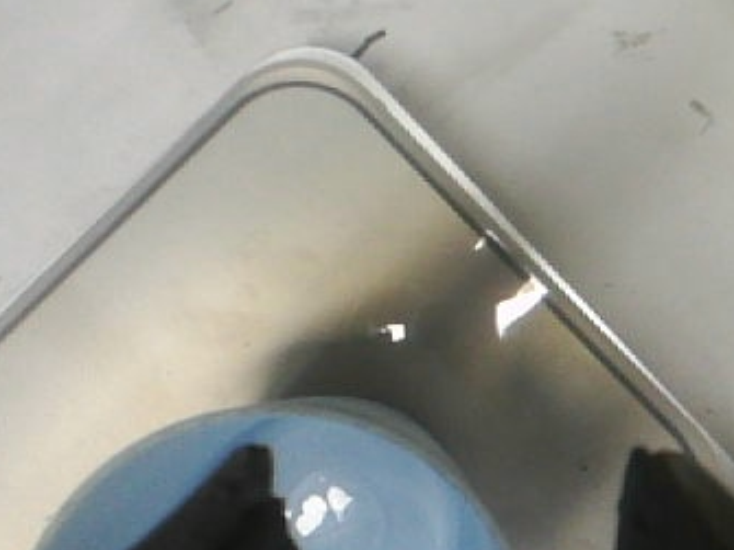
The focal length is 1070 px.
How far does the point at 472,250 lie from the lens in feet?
0.767

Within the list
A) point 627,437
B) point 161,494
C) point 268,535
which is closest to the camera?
point 268,535

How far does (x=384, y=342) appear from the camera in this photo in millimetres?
236

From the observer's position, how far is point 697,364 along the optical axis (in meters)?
0.265

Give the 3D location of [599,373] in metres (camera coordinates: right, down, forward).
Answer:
(0.051, 0.022, 0.232)

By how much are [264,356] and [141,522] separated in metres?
0.081

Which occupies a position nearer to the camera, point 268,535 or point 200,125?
point 268,535

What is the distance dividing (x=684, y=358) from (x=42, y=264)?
163 mm

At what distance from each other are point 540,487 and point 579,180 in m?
0.080

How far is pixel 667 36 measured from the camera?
265 mm

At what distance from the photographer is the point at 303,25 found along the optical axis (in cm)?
27.3

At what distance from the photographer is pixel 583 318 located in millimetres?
233

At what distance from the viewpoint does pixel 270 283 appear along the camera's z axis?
237 millimetres

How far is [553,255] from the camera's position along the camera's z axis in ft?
0.879

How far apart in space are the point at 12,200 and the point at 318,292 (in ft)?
0.299

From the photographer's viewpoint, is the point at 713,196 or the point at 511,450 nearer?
the point at 511,450

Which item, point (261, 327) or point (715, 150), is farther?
point (715, 150)

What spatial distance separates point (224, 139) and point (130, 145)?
0.048 metres

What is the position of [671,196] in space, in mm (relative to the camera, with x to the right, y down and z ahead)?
(77, -20, 265)

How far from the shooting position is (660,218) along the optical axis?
0.265 m

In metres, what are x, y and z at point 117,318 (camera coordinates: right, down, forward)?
(-0.054, 0.010, 0.239)

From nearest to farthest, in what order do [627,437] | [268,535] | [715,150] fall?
[268,535] → [627,437] → [715,150]

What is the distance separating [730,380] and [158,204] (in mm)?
145
